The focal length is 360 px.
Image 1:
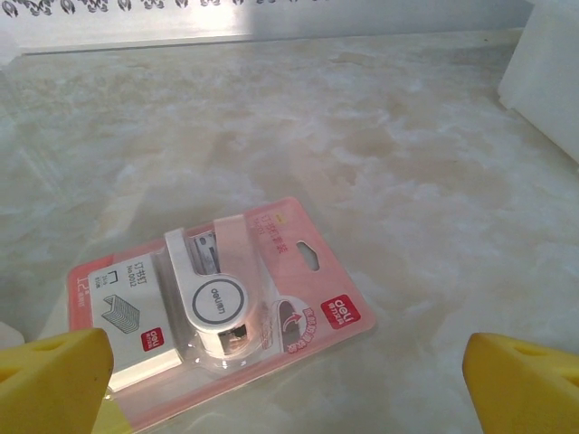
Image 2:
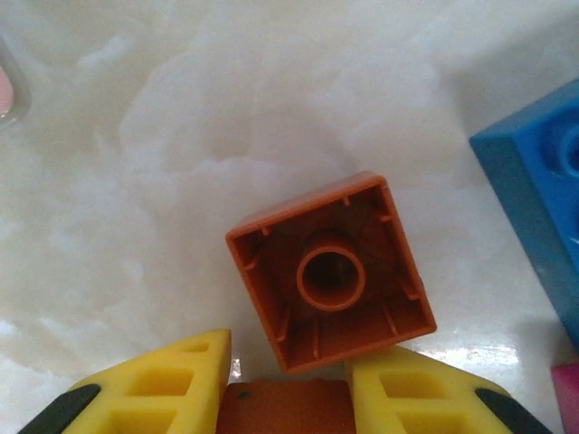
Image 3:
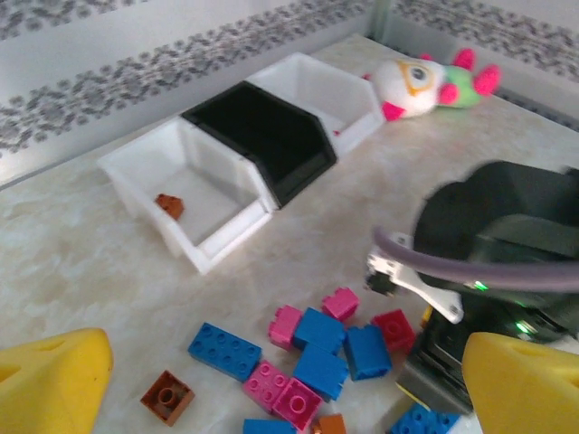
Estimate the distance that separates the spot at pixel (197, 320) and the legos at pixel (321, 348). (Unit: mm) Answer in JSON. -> {"answer_mm": 134}
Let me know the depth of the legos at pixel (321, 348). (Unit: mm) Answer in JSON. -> {"answer_mm": 323}
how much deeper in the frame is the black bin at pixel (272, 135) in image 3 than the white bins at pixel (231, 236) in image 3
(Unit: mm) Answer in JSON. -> {"answer_mm": 144}
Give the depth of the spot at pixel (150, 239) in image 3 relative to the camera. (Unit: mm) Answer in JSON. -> {"answer_mm": 437}
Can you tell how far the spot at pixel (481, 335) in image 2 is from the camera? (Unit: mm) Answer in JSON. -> {"answer_mm": 91}
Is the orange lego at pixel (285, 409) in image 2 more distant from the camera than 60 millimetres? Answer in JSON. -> {"answer": true}
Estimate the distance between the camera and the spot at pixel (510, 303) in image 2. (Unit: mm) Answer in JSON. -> {"answer_mm": 88}
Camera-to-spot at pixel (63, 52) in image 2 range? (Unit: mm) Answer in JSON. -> {"answer_mm": 88}
